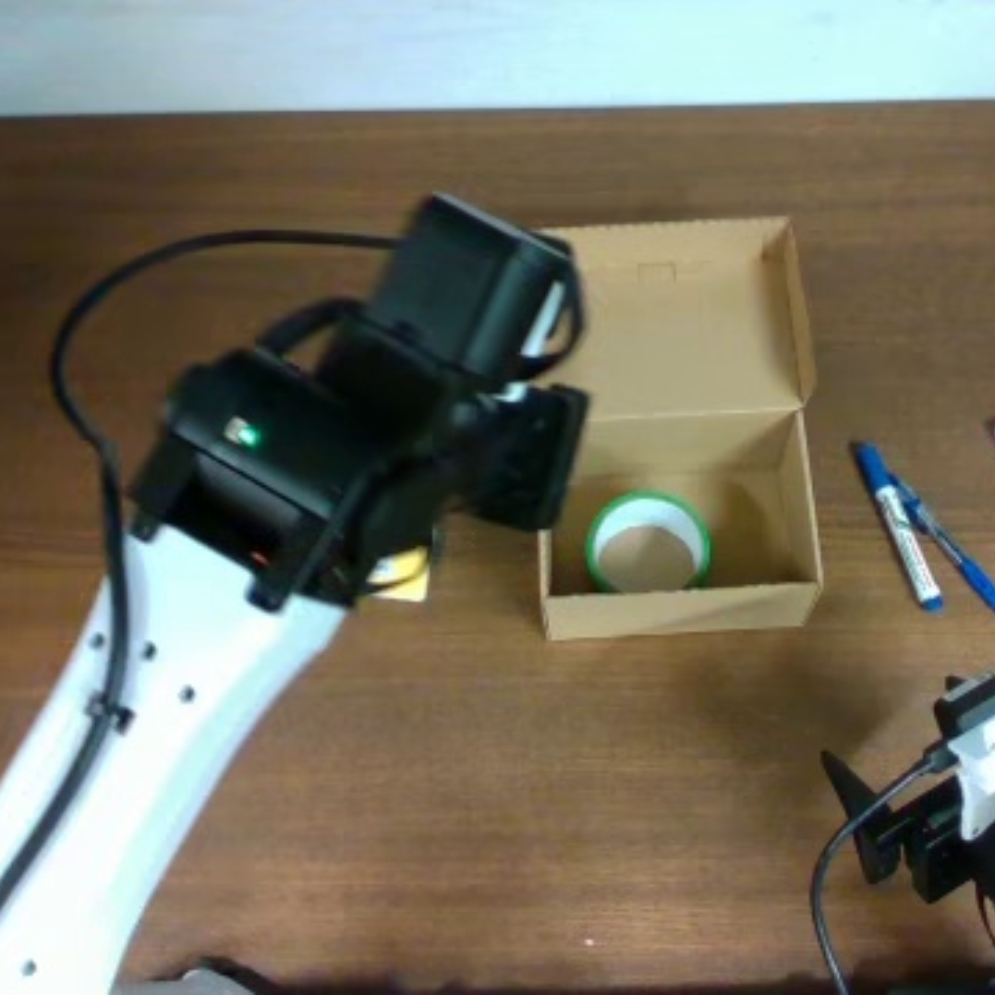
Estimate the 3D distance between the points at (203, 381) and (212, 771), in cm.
12.8
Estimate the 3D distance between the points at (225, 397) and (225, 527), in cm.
4.2
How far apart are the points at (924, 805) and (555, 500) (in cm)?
29.0
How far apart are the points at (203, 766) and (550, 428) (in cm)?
22.4
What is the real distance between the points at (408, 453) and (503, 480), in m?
0.152
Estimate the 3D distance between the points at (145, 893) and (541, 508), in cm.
23.5
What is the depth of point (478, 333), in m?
0.460
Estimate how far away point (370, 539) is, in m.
0.404
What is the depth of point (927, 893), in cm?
72.6
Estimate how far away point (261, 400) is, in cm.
40.1
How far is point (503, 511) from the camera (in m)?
0.575
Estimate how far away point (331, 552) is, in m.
0.401
